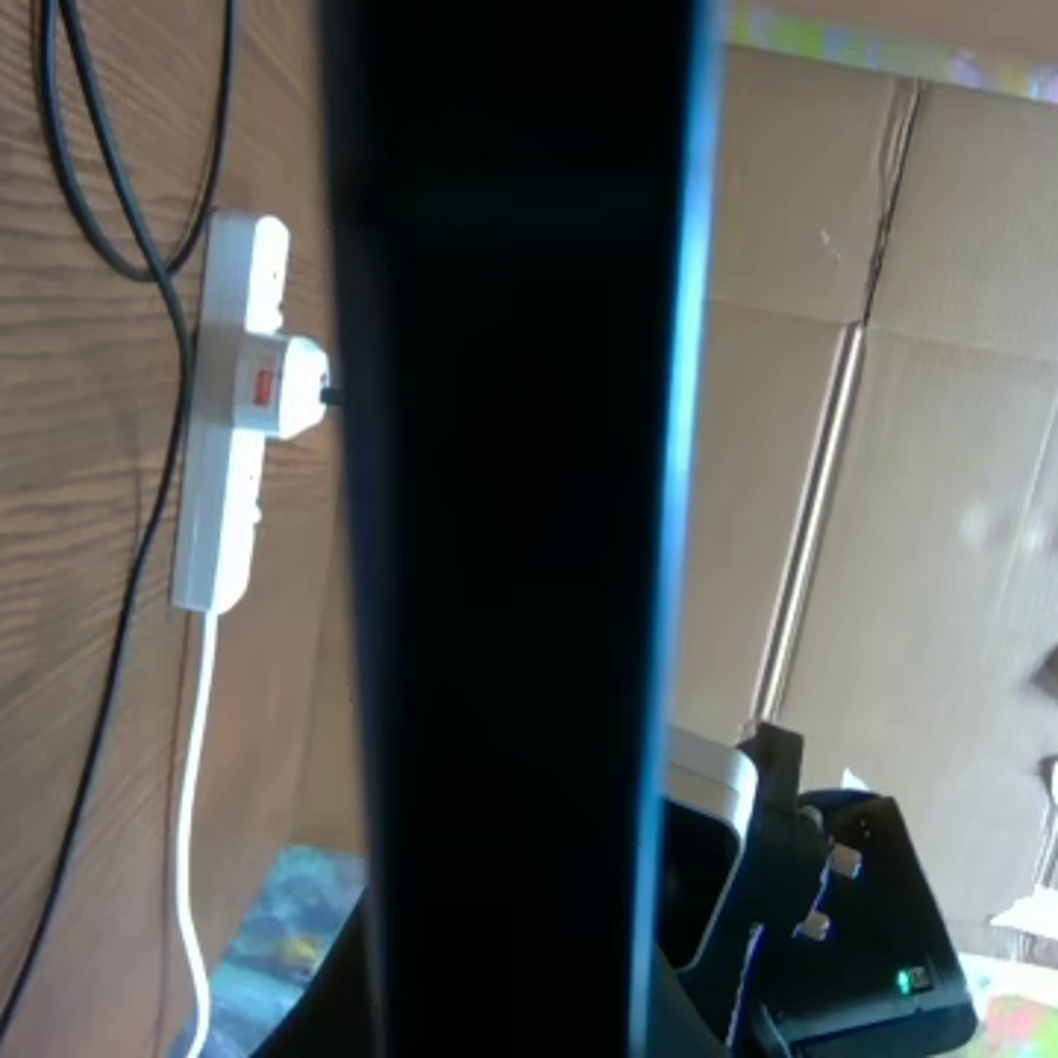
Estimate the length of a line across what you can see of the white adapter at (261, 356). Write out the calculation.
Actual size ~ 20.2 cm
Edges: (238, 598), (275, 217)
Size in the image = sqrt((275 - 238)**2 + (598 - 217)**2) = 383 px
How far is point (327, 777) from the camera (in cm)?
94.7
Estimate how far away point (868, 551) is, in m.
0.90
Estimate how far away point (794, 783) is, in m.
0.20
